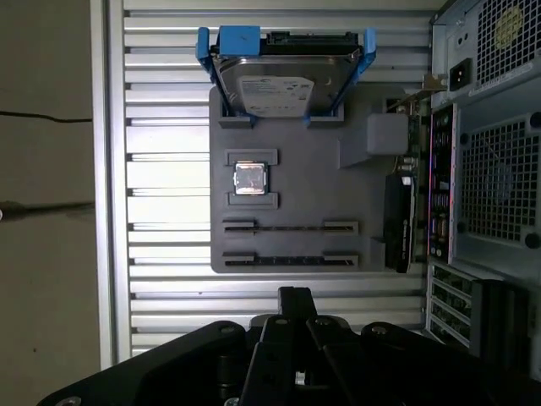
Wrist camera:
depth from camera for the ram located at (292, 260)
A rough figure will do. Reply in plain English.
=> From where the picture was taken, the ram located at (292, 260) is about 37 cm away.
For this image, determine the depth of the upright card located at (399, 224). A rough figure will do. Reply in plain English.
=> The scene depth at the upright card located at (399, 224) is 31 cm.
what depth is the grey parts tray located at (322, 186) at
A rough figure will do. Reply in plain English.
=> Along the camera's viewing axis, the grey parts tray located at (322, 186) is 37 cm out.
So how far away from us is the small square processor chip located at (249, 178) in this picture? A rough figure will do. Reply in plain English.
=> The small square processor chip located at (249, 178) sits 36 cm from the camera.
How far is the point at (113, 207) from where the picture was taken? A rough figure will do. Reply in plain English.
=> As far as I can tell, the point at (113, 207) is 38 cm from the camera.
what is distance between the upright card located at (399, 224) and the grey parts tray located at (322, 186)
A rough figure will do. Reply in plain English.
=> Between the upright card located at (399, 224) and the grey parts tray located at (322, 186), the distance is 10 cm.
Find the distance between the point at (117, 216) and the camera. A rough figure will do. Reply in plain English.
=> Seen from the camera, the point at (117, 216) lies at a depth of 38 cm.
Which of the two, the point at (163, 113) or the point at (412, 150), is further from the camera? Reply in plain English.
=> Looking at the point at (163, 113) and the point at (412, 150), the one further back is the point at (163, 113).
